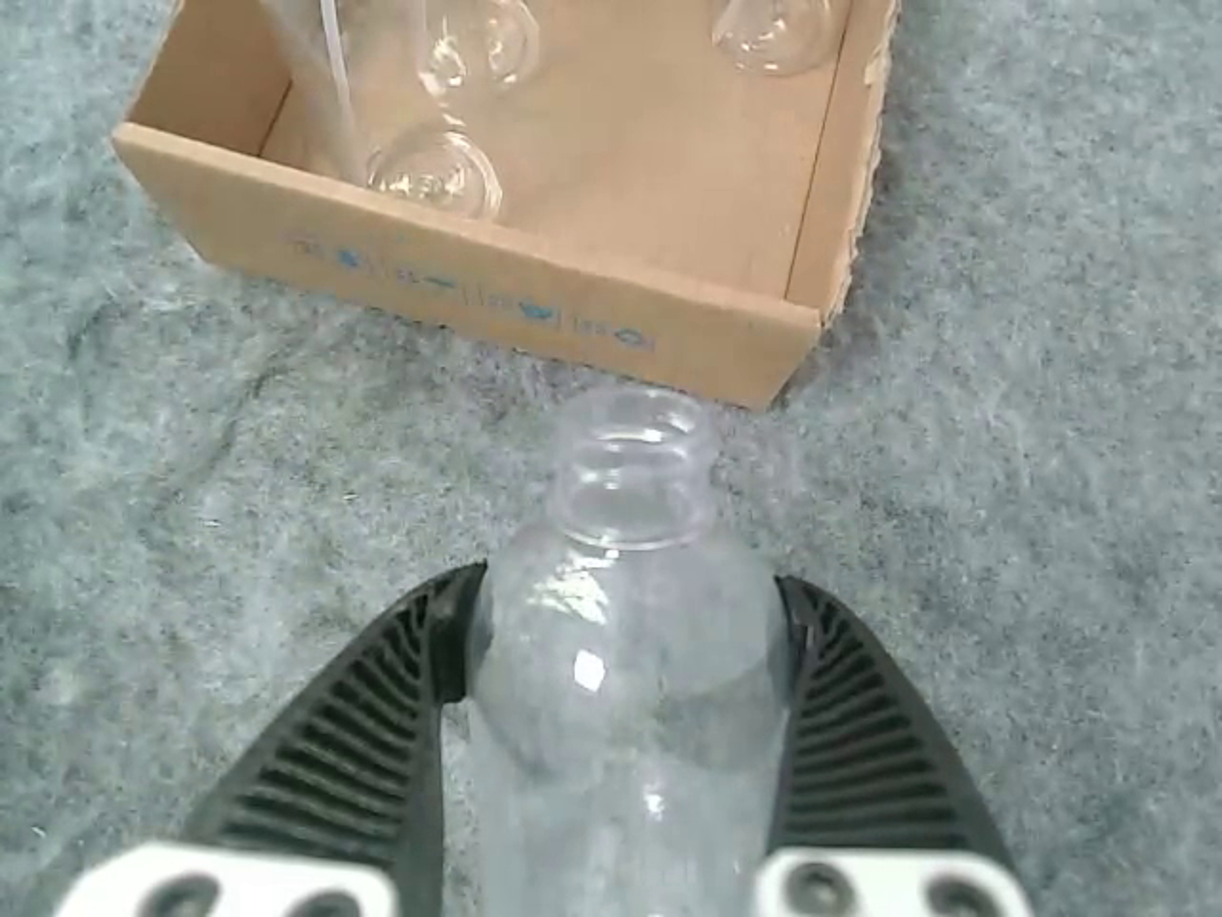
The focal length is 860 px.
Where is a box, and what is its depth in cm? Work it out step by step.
Location: (480, 316)
Edges: (157, 204), (867, 204)
Span in pixels = 867 - 157 = 710 px
True span ≈ 16.3 cm
Distance = focal length × true span / span in pixels = 860 × 16.3 / 710 = 19.7 cm
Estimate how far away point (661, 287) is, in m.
0.17
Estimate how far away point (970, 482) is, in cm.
21.8
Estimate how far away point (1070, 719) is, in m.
0.20
